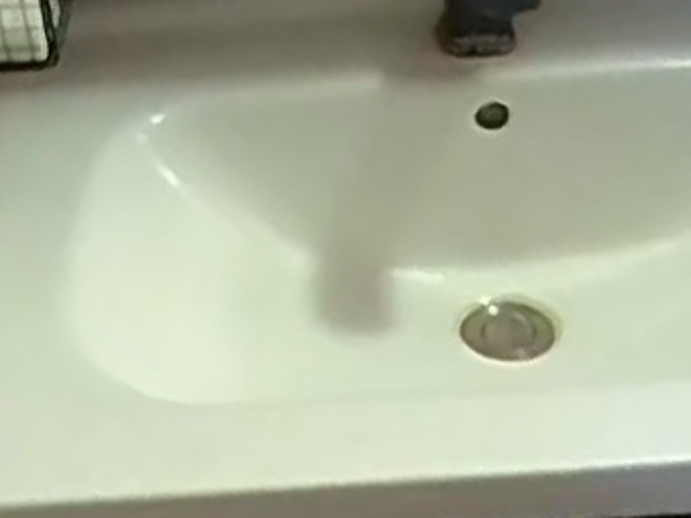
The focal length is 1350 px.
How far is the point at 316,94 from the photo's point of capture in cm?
88.4

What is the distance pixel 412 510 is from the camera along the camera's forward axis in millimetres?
626

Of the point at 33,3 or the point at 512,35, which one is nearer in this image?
the point at 33,3

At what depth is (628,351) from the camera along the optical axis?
3.204ft

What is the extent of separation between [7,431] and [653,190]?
0.47 m

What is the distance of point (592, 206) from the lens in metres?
0.94

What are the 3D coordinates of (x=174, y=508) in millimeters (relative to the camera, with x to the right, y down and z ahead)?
(-79, 115, 620)

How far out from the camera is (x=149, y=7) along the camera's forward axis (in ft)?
3.09

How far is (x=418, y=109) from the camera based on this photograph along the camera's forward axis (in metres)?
0.89

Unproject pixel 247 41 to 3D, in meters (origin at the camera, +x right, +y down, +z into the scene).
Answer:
(-0.068, -0.152, 0.936)

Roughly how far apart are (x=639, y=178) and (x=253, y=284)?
0.928 ft

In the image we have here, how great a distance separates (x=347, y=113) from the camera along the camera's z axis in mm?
892

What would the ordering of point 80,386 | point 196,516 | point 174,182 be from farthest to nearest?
1. point 174,182
2. point 80,386
3. point 196,516

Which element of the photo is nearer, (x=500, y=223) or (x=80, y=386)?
(x=80, y=386)

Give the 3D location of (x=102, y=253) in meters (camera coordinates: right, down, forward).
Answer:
(-0.135, -0.003, 0.745)

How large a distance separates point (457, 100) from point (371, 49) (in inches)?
2.63

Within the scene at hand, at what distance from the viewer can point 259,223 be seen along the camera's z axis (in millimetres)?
892

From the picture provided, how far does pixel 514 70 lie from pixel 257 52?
181 mm

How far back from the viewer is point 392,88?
34.88 inches

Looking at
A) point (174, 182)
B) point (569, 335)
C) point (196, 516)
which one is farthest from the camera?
point (569, 335)

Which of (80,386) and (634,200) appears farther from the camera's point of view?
(634,200)

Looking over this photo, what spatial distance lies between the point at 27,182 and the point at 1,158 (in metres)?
0.03
